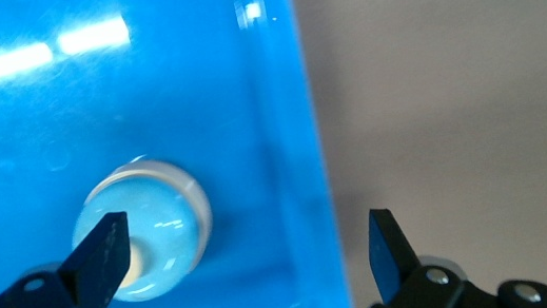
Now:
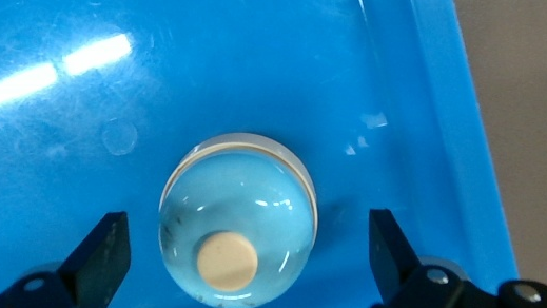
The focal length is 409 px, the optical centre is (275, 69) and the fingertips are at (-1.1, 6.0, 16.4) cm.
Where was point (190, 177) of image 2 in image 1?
[105, 196]
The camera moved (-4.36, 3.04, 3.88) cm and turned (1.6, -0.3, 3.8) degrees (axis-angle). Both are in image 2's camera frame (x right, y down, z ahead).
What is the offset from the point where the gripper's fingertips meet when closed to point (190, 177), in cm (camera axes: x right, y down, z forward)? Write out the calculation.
In image 1: (105, 196)
Lens distortion: small
Without the rotation = (105, 196) rotated by (-1.6, 0.3, -3.8) degrees = (115, 219)
Parallax in x = 115 − 190 = -75 px
Pixels from centre = 115 − 275 = -160 px
Depth = (focal length × move right − pixels from centre × move ahead) ÷ parallax = (409 × (-4.36) − (-160) × 3.88) ÷ (-75) = (-1783.24 − (-620.8)) ÷ (-75) = -1162.44 ÷ (-75) = 15.5 cm
Right of the camera = (x − centre x) × depth ÷ focal length = (190 − 275) × 15.5 ÷ 409 = -3.2 cm
Down from the camera = (y − centre y) × depth ÷ focal length = (177 − 69) × 15.5 ÷ 409 = 4.1 cm
From the fingertips = (right, down, depth) − fingertips = (-3.2, 4.1, 15.5) − (-1.1, 6.0, 16.4) = (-2.1, -1.9, -0.9) cm
If I closed now, would that point be between the fingertips? no
